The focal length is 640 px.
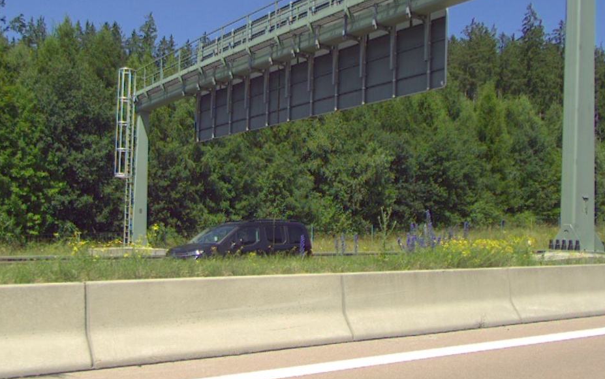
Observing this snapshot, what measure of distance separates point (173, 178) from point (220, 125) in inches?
564

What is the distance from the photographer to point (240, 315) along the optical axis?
7.38 m

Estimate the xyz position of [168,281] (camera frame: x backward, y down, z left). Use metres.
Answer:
(-6.80, 0.96, 1.45)

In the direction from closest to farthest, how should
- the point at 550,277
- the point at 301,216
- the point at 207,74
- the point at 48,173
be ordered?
the point at 550,277, the point at 207,74, the point at 48,173, the point at 301,216

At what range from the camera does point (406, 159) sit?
187 ft

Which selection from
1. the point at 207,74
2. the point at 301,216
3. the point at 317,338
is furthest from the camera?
the point at 301,216

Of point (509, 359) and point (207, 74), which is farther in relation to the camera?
point (207, 74)

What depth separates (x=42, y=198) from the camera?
35362 mm

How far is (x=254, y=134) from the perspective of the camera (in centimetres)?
4839

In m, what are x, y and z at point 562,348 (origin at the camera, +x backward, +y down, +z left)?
(-8.14, 1.79, -2.97)

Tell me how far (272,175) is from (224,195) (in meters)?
4.18

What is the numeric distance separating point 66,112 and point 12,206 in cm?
606

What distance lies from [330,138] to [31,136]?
24.5 meters

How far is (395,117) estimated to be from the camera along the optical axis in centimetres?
5762

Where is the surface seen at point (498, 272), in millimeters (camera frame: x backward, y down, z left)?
(-10761, 1262, -2987)

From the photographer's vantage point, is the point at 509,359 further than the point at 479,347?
No

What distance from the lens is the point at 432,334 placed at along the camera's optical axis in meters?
8.65

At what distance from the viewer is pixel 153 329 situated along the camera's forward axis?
6595mm

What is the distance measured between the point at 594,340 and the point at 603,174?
73103mm

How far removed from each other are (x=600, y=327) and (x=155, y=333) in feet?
21.6

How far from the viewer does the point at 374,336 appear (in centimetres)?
833

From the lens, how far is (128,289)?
21.4 feet
